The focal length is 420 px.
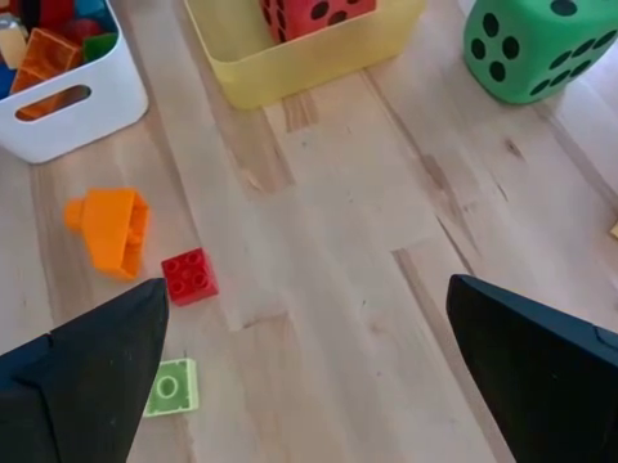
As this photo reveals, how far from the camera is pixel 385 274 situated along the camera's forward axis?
0.31 m

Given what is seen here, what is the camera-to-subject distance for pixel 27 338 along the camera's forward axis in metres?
0.29

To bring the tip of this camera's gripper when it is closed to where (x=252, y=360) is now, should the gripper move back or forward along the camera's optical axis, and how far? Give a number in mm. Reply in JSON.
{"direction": "forward", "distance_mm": 178}

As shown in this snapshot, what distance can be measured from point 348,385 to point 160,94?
0.962 ft

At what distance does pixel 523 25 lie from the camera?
0.30m

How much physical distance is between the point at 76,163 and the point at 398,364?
12.00 inches

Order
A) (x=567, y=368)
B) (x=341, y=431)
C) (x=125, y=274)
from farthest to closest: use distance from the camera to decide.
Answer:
(x=125, y=274) > (x=341, y=431) > (x=567, y=368)

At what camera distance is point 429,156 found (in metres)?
0.34

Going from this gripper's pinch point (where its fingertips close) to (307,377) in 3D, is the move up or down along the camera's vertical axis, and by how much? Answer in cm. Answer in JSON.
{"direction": "down", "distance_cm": 8.0}

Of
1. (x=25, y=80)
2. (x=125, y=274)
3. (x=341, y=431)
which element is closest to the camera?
(x=341, y=431)

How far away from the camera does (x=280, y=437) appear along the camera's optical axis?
0.27m

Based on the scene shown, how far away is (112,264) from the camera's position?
11.06 inches

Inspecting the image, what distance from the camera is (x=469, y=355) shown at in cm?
10.2

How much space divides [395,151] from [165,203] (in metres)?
0.19

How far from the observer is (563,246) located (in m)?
0.32

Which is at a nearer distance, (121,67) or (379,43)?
(121,67)

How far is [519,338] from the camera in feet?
0.28

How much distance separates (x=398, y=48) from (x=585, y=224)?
0.20 m

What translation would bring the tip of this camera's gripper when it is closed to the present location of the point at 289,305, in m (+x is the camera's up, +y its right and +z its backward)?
(-0.035, -0.017, -0.191)

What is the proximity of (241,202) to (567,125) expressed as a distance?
0.27 meters

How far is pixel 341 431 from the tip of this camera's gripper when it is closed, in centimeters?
19.7

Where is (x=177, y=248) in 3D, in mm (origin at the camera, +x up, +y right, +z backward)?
(-13, -102, -318)

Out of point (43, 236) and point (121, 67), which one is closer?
point (121, 67)

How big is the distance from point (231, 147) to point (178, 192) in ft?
0.19

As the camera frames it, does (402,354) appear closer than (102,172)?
Yes

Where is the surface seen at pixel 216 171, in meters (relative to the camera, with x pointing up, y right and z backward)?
(0.049, -0.076, -0.343)

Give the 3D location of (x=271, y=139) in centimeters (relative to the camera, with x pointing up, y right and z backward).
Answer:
(7.8, -3.3, -35.3)
